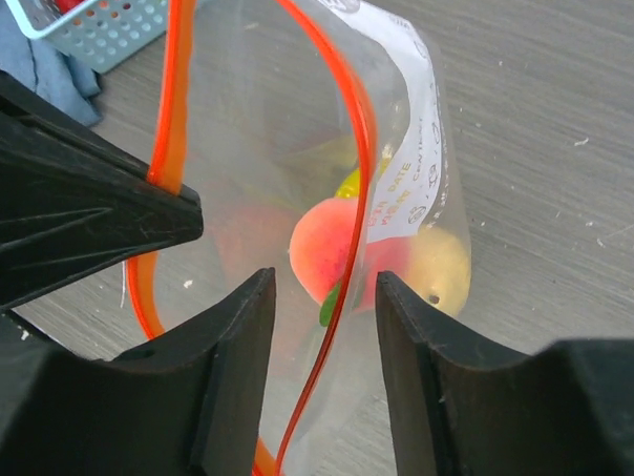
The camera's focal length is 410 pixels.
How far to the left or right of where the gripper is pointing is the bag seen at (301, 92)? -> 2.6 cm left
How far are the fingers' ends from the basket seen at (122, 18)? -> approximately 39.0 cm
How far ahead, along the approach direction, is the bag from the gripper fingers? -> approximately 28.2 cm
